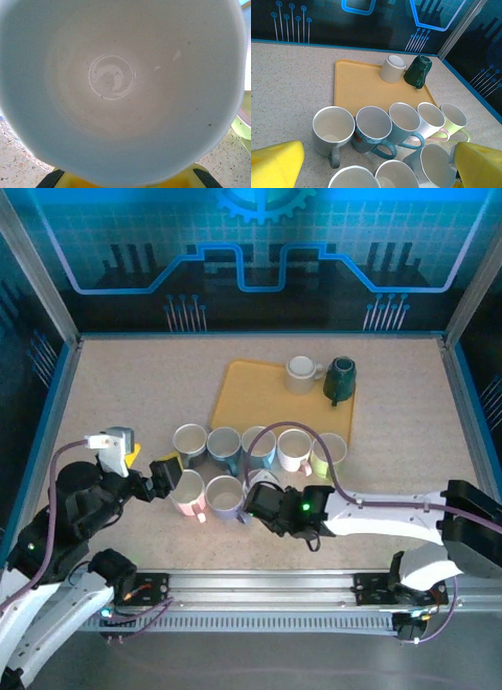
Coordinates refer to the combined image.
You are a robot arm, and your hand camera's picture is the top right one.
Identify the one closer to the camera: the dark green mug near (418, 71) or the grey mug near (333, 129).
grey mug
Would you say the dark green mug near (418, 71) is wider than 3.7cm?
Yes.
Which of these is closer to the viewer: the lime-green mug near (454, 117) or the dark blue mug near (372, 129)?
dark blue mug
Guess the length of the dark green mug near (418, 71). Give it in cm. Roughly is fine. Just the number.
13
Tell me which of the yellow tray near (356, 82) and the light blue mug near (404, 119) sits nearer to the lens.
light blue mug
